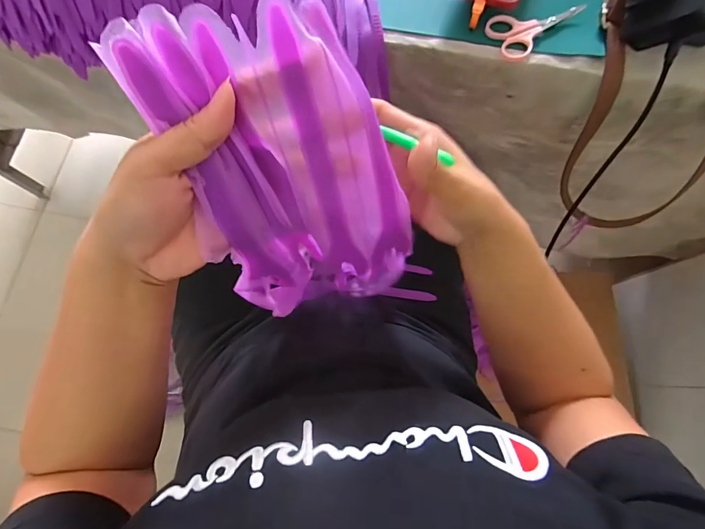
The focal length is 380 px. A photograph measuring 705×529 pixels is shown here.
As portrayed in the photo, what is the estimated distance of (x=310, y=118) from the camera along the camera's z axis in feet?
0.702

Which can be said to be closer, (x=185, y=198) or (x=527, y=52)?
(x=185, y=198)

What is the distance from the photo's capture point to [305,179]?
0.778ft

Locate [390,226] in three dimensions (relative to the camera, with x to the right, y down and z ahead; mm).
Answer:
(27, -27, 281)

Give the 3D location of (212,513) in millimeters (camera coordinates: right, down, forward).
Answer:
(-75, 132, 198)

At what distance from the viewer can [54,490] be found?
0.262m

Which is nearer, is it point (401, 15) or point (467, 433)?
point (467, 433)

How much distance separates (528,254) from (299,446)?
0.741ft

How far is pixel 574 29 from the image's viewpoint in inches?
17.10

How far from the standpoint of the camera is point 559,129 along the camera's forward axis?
0.497m

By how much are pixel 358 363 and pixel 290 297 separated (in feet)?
0.273

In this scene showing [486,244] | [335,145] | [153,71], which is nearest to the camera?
[153,71]

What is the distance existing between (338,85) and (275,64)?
0.034 metres

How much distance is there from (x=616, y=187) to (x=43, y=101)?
3.417 feet

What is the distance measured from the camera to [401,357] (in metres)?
0.346

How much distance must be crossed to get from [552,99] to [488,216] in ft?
0.935

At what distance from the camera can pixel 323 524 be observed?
0.620ft

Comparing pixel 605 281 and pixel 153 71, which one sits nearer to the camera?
pixel 153 71

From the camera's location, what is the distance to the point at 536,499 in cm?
20.5

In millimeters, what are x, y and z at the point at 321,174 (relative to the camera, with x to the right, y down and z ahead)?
(-19, -54, 234)

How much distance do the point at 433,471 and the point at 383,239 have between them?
0.526ft

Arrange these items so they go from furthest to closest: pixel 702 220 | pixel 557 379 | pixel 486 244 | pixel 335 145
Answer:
pixel 702 220 → pixel 557 379 → pixel 486 244 → pixel 335 145

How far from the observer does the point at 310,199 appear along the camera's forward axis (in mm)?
246
